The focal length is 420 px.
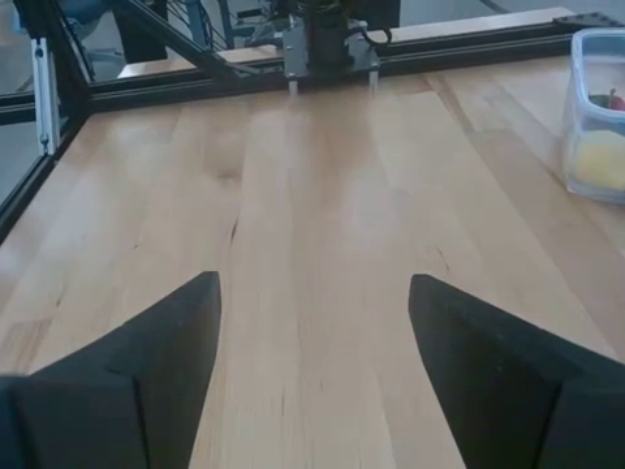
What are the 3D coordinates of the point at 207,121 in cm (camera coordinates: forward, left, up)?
(52.8, 13.4, 14.4)

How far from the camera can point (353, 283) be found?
314 millimetres

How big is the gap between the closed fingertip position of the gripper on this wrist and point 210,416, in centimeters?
17.2

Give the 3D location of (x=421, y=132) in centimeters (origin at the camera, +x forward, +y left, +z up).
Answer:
(46.4, -11.6, 11.0)

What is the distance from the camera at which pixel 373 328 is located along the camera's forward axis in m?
0.284

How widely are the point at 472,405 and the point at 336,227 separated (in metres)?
0.280

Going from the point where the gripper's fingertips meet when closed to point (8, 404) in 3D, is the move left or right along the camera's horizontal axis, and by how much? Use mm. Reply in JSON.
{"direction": "left", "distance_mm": 27}

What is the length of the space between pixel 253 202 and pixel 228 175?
0.058m

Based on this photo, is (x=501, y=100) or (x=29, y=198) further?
(x=501, y=100)

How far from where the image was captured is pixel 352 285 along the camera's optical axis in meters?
0.312

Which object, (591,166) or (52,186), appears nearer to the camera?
(591,166)

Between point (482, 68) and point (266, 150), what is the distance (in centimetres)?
31.7

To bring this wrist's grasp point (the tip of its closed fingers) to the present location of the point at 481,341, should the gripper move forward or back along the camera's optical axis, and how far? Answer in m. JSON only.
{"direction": "back", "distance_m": 0.029}

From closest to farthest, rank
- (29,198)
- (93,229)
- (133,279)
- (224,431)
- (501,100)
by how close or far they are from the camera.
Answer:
(224,431) → (133,279) → (93,229) → (29,198) → (501,100)

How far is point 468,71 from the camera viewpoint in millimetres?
565

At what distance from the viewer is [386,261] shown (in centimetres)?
32.9

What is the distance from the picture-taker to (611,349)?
0.263 meters

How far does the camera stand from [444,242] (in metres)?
0.339

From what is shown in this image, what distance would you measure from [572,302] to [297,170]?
0.257 metres

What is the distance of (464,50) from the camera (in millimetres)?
573

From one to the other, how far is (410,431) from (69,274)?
0.949 ft

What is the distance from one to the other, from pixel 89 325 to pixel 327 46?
0.449m

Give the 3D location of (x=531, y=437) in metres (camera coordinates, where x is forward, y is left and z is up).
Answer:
(0.069, -0.034, -0.032)

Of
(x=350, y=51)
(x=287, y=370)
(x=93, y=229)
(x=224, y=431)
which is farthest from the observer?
(x=350, y=51)

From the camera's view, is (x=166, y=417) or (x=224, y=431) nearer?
(x=166, y=417)

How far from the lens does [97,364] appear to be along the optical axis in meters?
0.059

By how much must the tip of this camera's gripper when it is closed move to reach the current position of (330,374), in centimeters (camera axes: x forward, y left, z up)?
(15.1, -0.9, -6.7)
